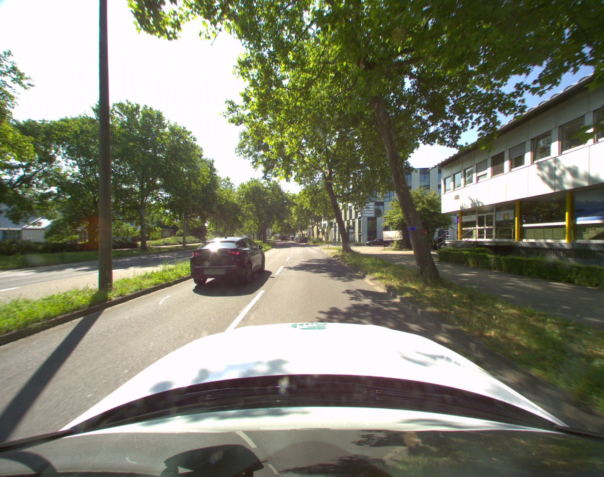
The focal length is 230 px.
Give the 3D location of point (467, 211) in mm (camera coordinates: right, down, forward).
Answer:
(15000, -2374, 21079)

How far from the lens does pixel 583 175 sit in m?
10.9

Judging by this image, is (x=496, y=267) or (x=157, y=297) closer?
(x=157, y=297)

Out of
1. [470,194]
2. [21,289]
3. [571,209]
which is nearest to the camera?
[21,289]

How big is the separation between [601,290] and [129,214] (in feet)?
151

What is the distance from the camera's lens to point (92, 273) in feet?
37.4

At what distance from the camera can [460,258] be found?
12890mm

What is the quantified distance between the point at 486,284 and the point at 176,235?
7289cm

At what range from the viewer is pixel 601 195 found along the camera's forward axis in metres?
10.9

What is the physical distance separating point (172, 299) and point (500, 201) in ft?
66.0

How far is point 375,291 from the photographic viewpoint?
6407 millimetres

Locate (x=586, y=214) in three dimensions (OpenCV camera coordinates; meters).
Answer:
(14.22, -1.13, 11.48)

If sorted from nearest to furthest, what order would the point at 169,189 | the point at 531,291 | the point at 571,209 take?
the point at 531,291 < the point at 571,209 < the point at 169,189

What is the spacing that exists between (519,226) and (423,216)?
13.1 meters

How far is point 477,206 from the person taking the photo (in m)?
18.3

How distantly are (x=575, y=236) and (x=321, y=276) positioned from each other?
14156 millimetres

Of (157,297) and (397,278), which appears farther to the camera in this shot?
(397,278)

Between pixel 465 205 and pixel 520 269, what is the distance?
1213cm

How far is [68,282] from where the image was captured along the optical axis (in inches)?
351

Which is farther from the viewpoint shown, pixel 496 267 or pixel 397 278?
pixel 496 267

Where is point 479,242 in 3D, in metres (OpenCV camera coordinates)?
(12.95, 0.36, 16.84)

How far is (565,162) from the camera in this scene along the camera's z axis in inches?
460

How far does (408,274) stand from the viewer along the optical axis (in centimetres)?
833
